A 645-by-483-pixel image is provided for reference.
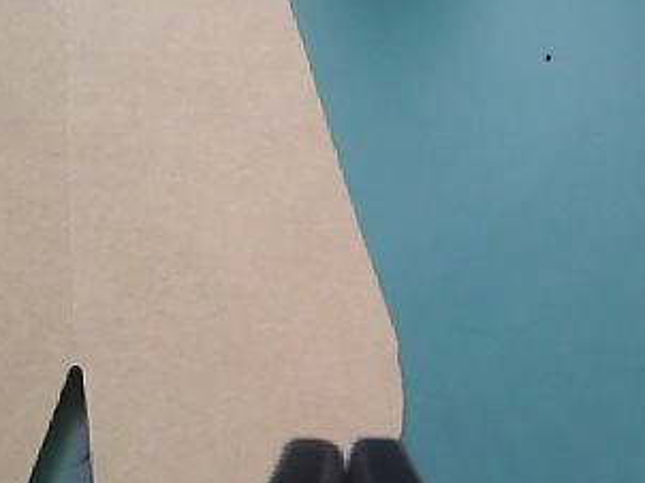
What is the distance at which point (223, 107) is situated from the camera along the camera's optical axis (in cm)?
43.1

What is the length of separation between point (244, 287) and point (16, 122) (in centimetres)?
12.3

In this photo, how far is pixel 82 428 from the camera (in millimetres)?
315

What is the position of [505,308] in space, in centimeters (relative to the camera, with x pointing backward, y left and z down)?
(-36.3, -6.3, 2.3)

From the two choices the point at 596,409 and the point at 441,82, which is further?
the point at 441,82

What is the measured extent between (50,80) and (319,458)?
0.351 meters

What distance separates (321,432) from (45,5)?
0.257 meters

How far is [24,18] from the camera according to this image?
46.3cm

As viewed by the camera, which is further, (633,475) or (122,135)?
(122,135)

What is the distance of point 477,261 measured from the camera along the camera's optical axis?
1.246 feet

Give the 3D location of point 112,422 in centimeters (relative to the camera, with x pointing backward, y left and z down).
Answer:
(-31.3, 6.2, 5.3)

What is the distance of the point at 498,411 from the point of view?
330mm

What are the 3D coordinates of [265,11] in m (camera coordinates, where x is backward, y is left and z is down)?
(-0.488, 0.026, -0.106)

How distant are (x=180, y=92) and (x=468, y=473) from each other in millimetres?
206

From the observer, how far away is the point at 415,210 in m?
0.398

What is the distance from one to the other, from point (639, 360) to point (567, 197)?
0.271ft

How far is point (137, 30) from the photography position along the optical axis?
46.5 centimetres

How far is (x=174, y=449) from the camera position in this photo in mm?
307

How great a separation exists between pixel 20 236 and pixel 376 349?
0.429ft

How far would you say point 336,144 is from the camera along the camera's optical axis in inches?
16.74

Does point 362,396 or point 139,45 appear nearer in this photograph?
point 362,396
